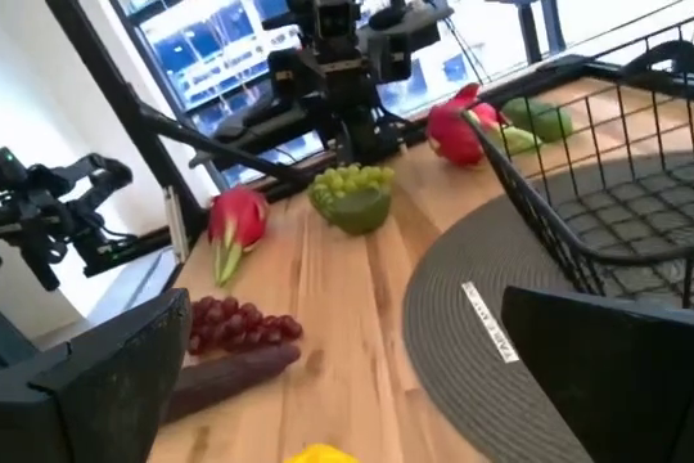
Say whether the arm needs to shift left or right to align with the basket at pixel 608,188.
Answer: right
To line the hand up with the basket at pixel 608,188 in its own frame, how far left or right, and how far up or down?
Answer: right 0.281 m; down 0.046 m
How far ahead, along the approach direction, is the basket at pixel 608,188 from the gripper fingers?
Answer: approx. 0.300 m
